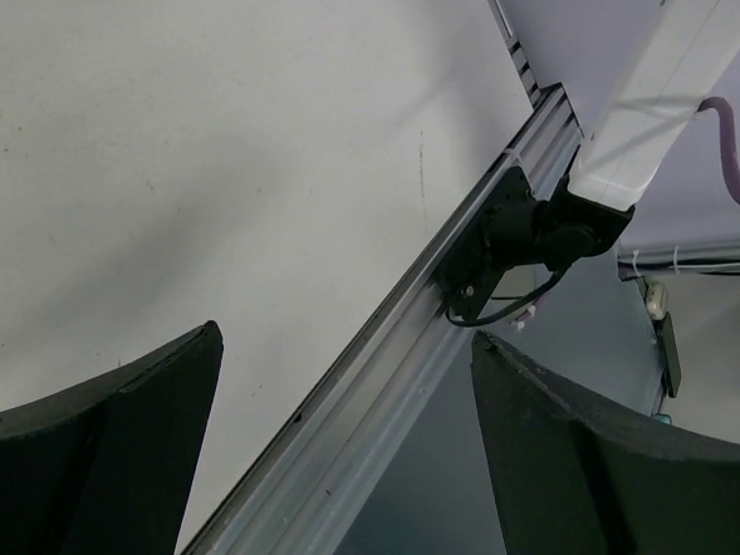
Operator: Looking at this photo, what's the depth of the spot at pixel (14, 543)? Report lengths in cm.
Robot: 6.3 centimeters
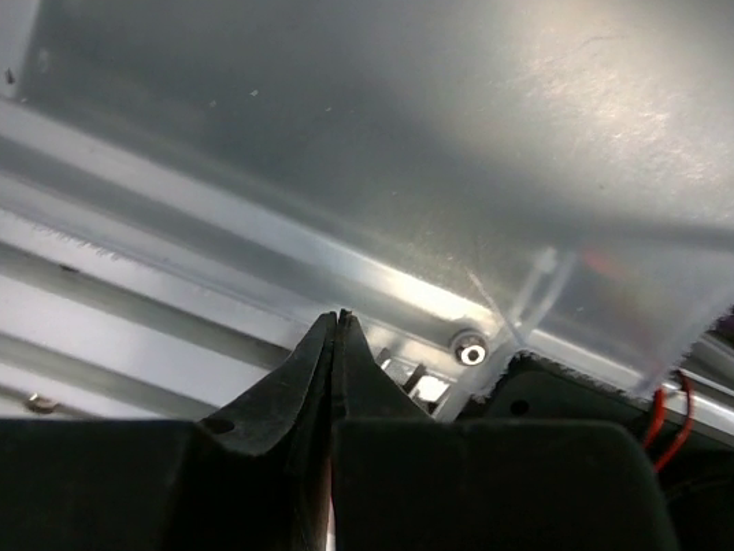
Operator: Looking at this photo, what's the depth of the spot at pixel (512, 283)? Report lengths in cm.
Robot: 16.3 centimeters
